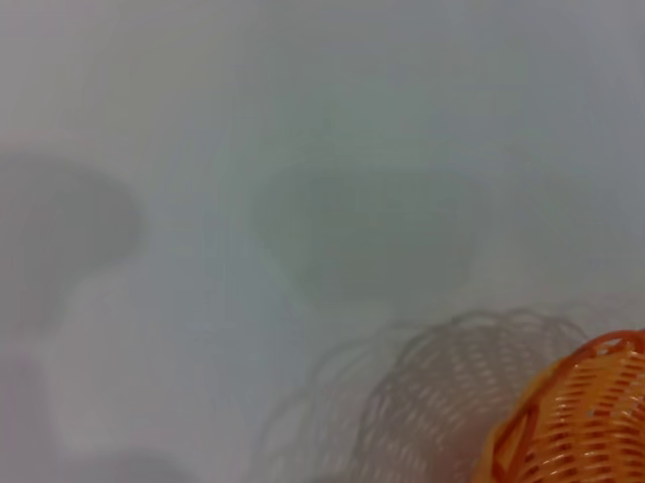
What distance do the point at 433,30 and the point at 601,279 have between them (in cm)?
14.5

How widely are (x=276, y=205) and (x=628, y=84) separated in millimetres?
270

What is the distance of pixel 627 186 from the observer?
340 mm

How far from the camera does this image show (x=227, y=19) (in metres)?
0.222

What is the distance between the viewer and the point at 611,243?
1.039ft

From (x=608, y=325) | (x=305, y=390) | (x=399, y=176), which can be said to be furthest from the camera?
(x=608, y=325)

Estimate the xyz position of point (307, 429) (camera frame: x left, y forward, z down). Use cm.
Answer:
(0.3, 19.6, 5.9)

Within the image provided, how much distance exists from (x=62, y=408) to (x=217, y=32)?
135mm

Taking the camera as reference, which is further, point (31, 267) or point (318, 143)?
point (318, 143)

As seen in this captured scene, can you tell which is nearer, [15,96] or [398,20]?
[15,96]

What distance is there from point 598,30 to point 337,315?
0.271m

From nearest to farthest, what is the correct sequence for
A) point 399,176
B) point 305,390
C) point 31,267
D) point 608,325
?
point 31,267 < point 305,390 < point 399,176 < point 608,325

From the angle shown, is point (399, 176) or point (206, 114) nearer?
point (206, 114)

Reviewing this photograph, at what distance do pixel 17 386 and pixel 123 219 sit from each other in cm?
5.4

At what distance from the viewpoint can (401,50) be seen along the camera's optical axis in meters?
0.270

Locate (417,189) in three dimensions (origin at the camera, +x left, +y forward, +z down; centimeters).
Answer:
(-4.2, 25.2, -2.2)

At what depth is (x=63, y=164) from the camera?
0.579 feet

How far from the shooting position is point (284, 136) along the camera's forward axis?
223mm

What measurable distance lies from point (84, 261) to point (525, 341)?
183mm

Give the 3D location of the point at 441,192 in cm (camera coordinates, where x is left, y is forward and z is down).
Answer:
(-5.3, 25.9, -2.2)

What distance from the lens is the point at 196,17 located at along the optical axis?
8.46 inches

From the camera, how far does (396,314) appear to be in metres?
0.228

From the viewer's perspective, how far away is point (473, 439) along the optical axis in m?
0.233
